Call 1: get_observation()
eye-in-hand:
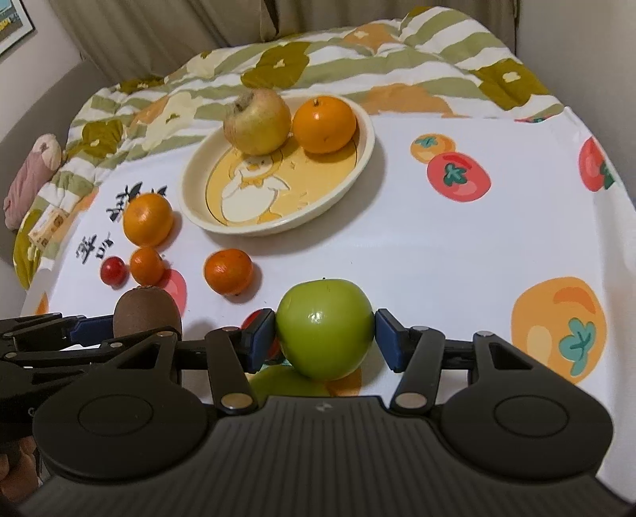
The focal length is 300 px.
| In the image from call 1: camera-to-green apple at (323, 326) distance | 124 millimeters |
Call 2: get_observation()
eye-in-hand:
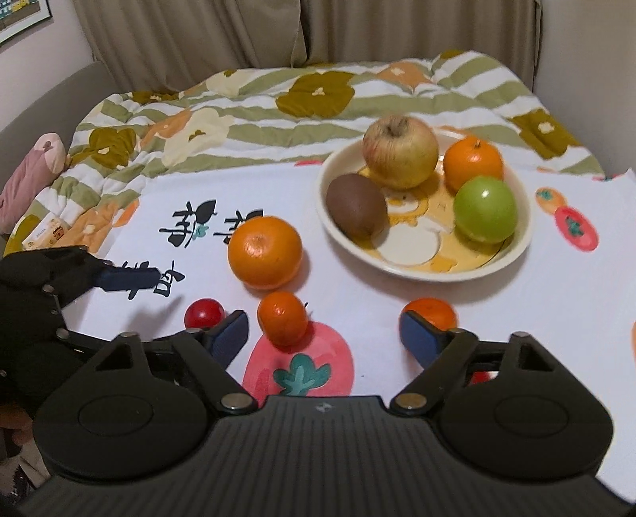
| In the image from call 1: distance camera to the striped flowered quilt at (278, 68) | 810 millimeters |
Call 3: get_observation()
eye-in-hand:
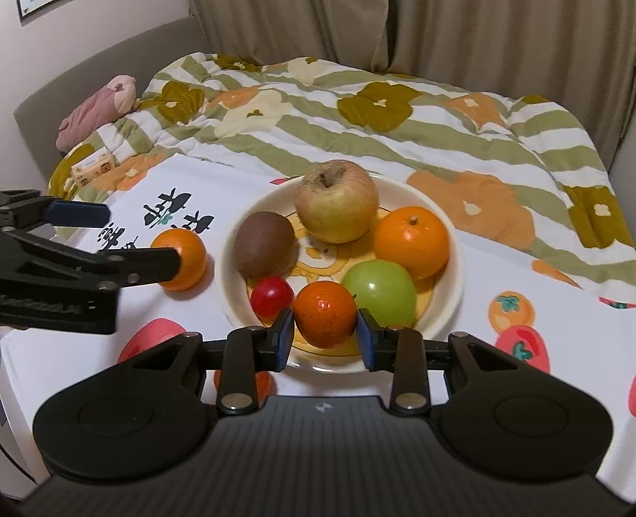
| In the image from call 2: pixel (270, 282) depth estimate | 216 millimeters |
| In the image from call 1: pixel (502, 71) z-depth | 580 millimeters |
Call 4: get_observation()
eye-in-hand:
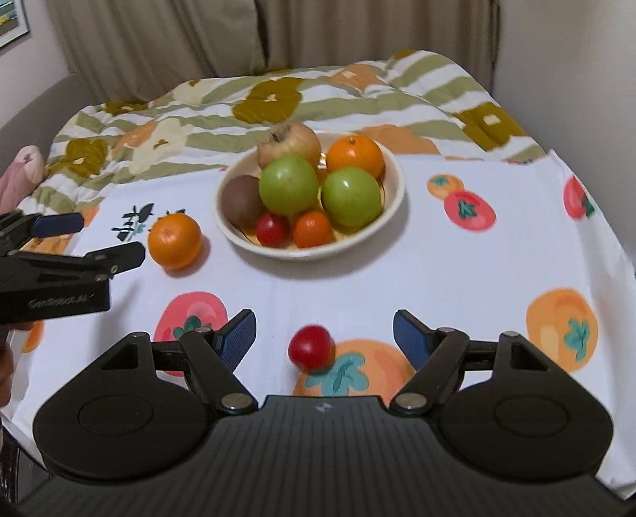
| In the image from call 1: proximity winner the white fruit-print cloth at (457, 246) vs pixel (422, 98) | The white fruit-print cloth at (457, 246) |
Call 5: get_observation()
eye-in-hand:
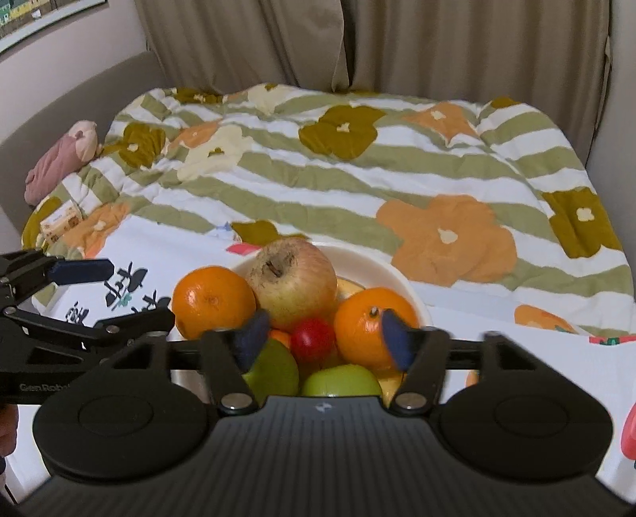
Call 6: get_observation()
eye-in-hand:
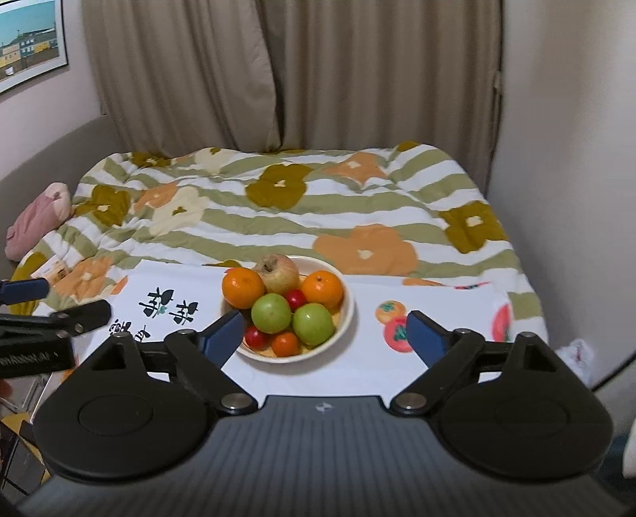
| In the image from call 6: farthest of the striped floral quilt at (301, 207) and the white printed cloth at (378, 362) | The striped floral quilt |
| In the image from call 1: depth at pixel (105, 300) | 264 millimeters |
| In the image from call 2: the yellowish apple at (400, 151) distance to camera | 236 millimeters |
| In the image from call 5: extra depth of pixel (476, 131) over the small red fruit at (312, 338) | 631 millimeters |
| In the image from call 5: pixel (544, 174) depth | 618 millimeters |
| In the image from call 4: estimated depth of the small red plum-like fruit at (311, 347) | 197 millimeters |
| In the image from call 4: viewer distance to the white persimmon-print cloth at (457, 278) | 243 millimeters |
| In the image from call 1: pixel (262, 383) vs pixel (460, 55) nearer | Pixel (262, 383) |
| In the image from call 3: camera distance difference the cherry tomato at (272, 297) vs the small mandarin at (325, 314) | 81 millimeters |
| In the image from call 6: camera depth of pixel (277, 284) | 420 millimeters |
